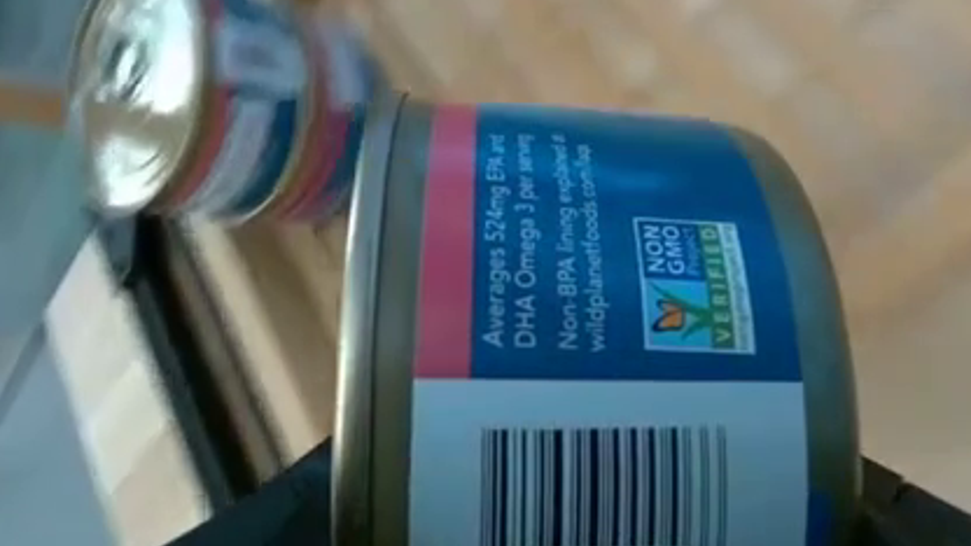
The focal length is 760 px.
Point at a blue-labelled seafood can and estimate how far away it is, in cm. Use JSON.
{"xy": [596, 327], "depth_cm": 6.9}
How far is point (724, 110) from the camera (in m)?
0.206
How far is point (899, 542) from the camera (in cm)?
6.1
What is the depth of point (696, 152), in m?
0.085
